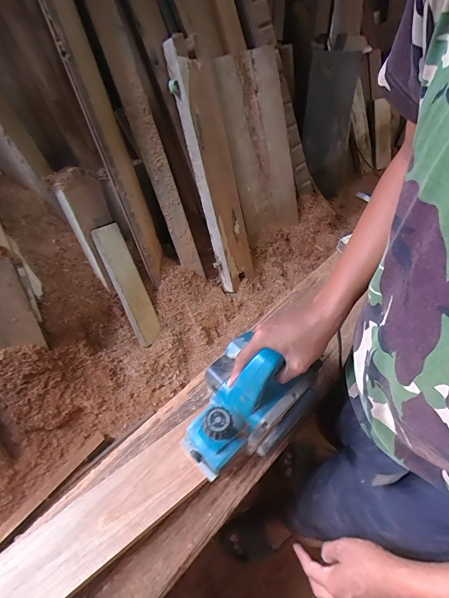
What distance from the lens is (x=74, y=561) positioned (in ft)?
1.422

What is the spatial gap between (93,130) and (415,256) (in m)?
0.894

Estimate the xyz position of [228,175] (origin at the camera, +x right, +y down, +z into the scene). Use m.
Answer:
(0.015, -0.429, 1.147)

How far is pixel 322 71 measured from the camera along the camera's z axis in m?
1.467

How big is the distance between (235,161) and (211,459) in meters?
0.996

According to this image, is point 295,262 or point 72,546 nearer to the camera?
point 72,546

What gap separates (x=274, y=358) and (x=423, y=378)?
192 mm

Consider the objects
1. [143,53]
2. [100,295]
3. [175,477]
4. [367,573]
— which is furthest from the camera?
[100,295]

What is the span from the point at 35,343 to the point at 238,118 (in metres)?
0.986

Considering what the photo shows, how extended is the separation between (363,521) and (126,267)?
3.031 ft

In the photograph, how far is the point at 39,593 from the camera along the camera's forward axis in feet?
1.357

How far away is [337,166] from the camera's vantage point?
1.797 meters

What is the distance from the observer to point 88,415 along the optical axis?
1.089 meters

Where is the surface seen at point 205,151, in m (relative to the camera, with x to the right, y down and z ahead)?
(-0.060, -0.471, 1.056)

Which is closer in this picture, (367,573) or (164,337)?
(367,573)

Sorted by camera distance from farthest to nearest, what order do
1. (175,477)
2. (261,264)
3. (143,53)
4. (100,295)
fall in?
(261,264) → (100,295) → (143,53) → (175,477)

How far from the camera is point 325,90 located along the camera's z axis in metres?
1.498

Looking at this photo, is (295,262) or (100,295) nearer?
(100,295)

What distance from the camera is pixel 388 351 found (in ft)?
1.036

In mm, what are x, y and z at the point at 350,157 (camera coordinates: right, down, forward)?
(716, -805, 1880)

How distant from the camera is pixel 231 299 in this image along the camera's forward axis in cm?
124.1

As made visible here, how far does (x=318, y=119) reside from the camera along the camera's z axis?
154.7cm

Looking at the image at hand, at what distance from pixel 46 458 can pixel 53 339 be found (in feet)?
1.214
